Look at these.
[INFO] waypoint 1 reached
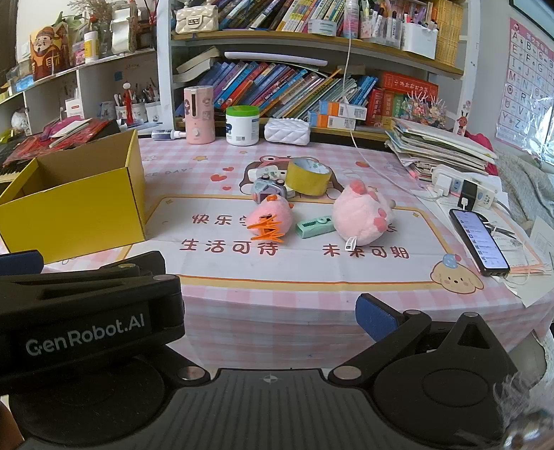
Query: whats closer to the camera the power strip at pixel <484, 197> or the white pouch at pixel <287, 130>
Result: the power strip
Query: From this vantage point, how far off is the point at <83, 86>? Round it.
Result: roughly 0.72m
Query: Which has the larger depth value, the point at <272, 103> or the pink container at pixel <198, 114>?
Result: the point at <272, 103>
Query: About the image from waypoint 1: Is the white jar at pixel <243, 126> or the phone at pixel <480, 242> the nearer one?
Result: the phone
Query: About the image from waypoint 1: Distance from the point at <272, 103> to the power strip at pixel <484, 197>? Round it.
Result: roughly 0.67m
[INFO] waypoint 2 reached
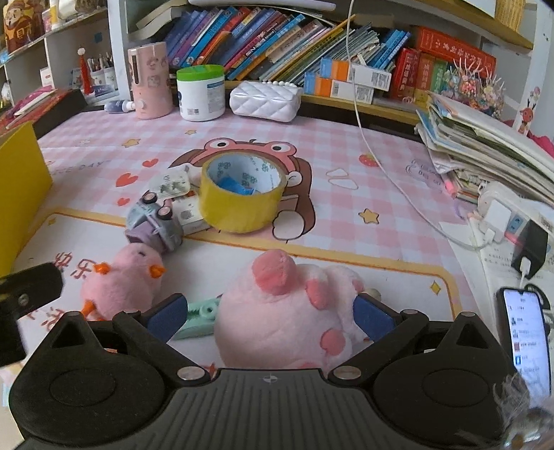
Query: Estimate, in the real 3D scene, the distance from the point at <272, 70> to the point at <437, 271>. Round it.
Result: roughly 0.53m
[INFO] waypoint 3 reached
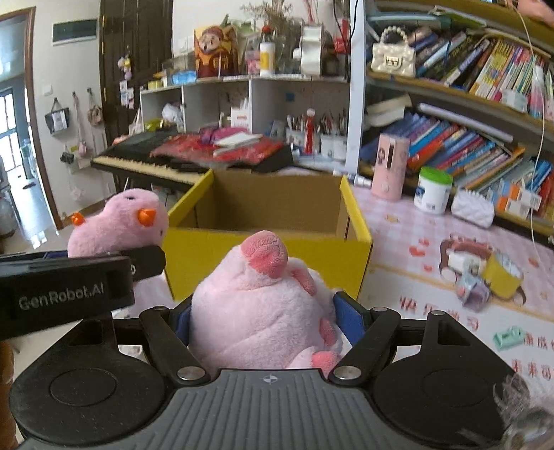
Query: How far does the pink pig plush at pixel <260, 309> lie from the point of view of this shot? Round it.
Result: roughly 0.10m
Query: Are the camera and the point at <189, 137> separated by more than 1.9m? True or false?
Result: false
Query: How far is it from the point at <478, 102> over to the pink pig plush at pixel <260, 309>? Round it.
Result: roughly 0.81m
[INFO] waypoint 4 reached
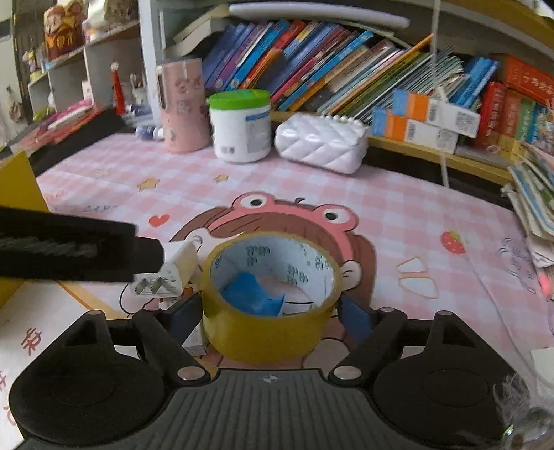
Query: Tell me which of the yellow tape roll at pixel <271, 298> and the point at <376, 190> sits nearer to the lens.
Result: the yellow tape roll at pixel <271, 298>
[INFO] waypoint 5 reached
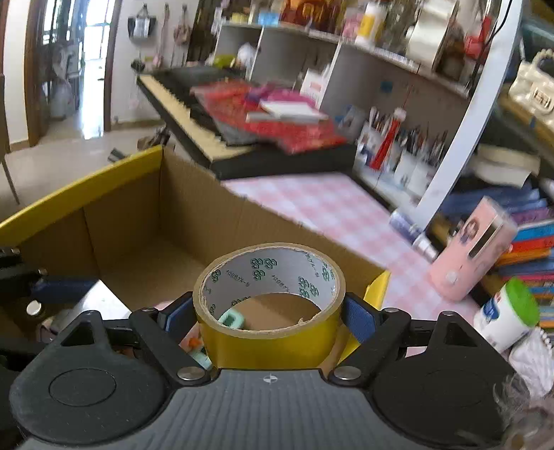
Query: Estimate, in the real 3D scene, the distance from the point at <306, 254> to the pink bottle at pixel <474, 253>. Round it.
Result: roughly 0.31m
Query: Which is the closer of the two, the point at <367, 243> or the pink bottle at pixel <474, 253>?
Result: the pink bottle at pixel <474, 253>
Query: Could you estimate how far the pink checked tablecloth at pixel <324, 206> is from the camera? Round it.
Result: roughly 0.46m
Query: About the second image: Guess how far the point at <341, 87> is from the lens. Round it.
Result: roughly 0.48m
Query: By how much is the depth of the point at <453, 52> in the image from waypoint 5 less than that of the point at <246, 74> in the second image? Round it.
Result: 0.17m
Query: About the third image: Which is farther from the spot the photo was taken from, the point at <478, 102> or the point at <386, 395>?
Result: the point at <478, 102>
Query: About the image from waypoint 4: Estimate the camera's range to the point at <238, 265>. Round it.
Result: roughly 0.16m
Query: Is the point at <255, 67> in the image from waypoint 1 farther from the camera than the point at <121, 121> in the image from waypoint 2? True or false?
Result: true
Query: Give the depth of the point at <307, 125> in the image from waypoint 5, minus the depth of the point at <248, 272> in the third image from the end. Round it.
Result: 0.47m
